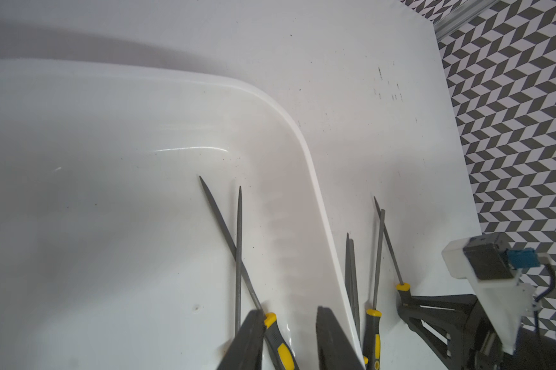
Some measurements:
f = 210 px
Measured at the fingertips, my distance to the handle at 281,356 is eleven centimetres.
